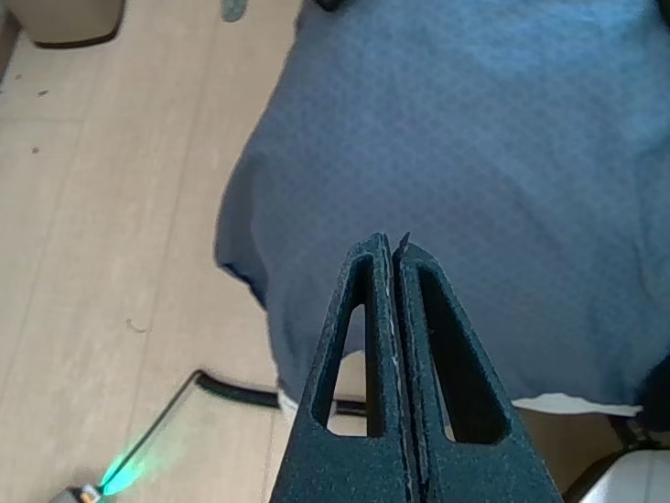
How far does the surface at (437, 122) lie from the point of view of this shot?
Roughly 0.314 metres.
I need the actual distance from the surface at (106, 197) to the surface at (593, 484), not the on-screen one.
Roughly 0.899 metres.
From the camera's point of view, is the surface at (69, 27) or the surface at (119, 495) farther away?
The surface at (69, 27).
